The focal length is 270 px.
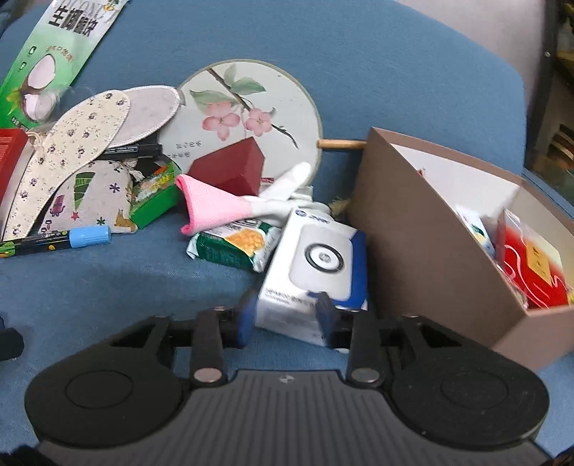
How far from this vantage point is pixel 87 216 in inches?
8.06

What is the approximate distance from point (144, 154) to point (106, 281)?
0.14 metres

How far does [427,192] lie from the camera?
0.547ft

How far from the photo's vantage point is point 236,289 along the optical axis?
20.9 centimetres

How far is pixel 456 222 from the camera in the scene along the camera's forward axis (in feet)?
0.44

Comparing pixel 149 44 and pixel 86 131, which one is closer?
pixel 86 131

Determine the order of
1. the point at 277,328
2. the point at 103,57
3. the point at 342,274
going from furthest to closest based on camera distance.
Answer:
the point at 103,57
the point at 342,274
the point at 277,328

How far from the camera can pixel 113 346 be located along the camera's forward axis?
6.5 cm

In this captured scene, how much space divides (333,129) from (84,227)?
0.960ft

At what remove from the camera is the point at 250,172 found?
0.25m

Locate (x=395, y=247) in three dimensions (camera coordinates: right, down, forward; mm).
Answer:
(87, 10, 207)

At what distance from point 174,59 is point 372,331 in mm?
346

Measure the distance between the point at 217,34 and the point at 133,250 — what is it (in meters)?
0.27

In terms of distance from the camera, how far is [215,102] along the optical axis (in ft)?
0.91

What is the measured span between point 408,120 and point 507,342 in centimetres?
30.2

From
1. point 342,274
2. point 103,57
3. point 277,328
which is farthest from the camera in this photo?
point 103,57

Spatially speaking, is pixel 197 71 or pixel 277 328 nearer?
pixel 277 328

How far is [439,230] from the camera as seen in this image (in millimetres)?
149

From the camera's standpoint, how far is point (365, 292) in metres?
0.20

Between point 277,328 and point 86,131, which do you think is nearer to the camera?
point 277,328

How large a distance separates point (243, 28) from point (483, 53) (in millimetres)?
395

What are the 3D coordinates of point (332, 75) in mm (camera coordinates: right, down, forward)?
(52, -196, 282)

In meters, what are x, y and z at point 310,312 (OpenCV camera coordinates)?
(0.014, 0.050, 0.171)
